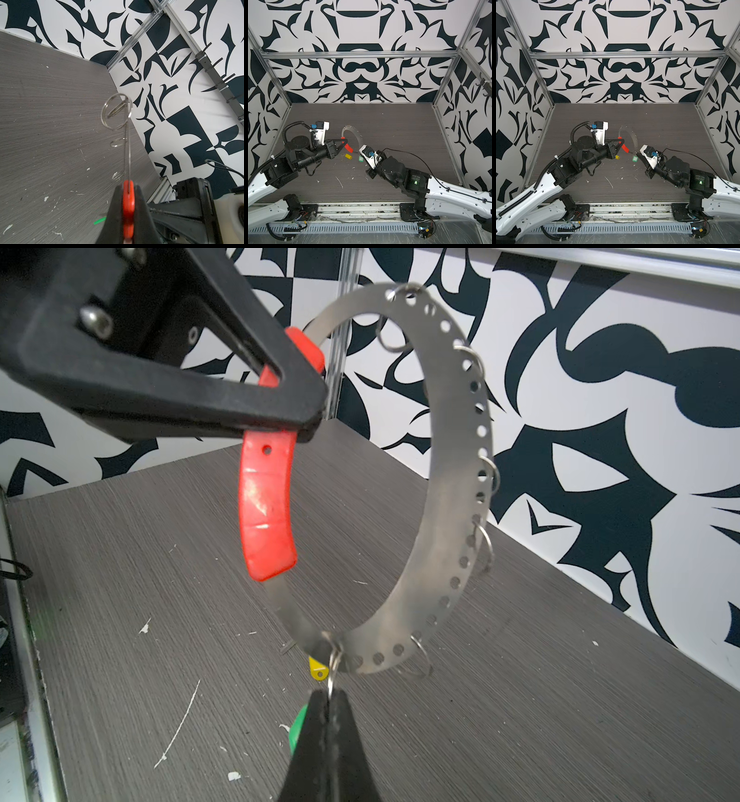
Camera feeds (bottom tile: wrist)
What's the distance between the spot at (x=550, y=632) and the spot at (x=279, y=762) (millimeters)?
421mm
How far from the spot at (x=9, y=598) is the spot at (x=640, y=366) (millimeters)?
885mm
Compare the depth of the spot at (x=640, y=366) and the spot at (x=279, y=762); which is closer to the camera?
the spot at (x=279, y=762)
